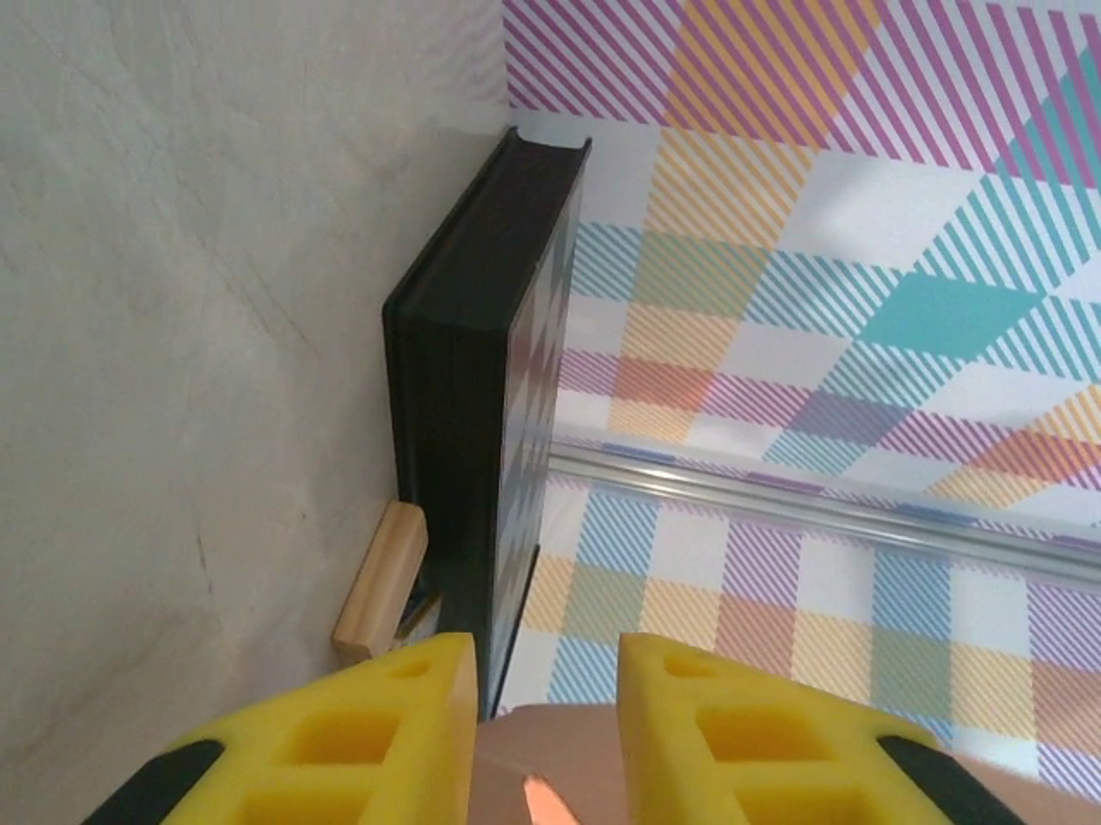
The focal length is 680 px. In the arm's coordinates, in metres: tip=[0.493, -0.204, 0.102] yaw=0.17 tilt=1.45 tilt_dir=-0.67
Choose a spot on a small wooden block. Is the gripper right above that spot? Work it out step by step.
Small wooden block: pixel (382, 586)
Spot straight below the gripper: (6, 570)
Error right in the picture ≈ 0.005 m
Error up in the picture ≈ -0.160 m
Picture right, in the arm's axes = (cos(yaw), sin(yaw)) = (cos(0.17), sin(0.17)) = (0.986, 0.169)
Picture up, in the arm's axes = (-sin(yaw), cos(yaw)) = (-0.169, 0.986)
Move = error right · picture right + error up · picture up = 0.005 · (0.986, 0.169) + (-0.160) · (-0.169, 0.986) = (0.032, -0.157) m
New position = tip + move = (0.493, -0.204) + (0.032, -0.157) = (0.525, -0.361) m
Distance to move = √(0.032² + (-0.157)²) = 0.160 m
Lined up (within 0.02 m)? 0.160 ≥ 0.02, so no
